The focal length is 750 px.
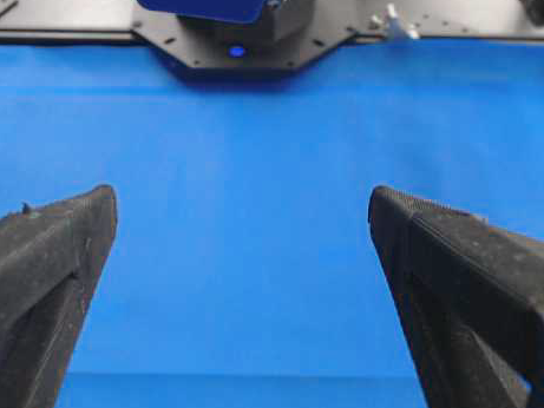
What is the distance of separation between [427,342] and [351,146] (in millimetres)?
468

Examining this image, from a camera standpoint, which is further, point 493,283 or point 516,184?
point 516,184

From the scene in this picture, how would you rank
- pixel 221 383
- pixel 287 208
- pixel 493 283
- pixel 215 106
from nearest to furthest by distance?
pixel 493 283 < pixel 221 383 < pixel 287 208 < pixel 215 106

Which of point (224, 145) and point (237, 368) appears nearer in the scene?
point (237, 368)

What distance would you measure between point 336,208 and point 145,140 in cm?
16.1

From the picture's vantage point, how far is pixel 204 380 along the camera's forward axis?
451 millimetres

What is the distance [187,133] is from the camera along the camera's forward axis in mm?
596

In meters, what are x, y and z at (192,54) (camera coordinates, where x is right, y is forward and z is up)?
(-0.067, 0.627, 0.126)

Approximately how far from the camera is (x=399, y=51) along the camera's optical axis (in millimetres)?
655

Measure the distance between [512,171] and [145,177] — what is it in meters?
0.281

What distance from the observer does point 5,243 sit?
4.65 inches

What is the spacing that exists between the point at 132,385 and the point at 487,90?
393mm

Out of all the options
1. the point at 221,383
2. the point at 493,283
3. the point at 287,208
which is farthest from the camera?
the point at 287,208

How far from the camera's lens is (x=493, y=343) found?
103 millimetres

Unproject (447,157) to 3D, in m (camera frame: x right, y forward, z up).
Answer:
(0.137, 0.593, 0.037)

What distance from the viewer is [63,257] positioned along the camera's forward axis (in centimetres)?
13.1

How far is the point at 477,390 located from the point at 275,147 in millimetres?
469

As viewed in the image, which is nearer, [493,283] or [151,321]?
[493,283]

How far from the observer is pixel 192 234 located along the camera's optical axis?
0.528 m

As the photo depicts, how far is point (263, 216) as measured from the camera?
542mm

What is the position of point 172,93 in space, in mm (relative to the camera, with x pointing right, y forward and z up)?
(-83, 626, 93)

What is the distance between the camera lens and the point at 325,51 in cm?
64.1

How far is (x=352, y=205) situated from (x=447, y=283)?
43.7cm
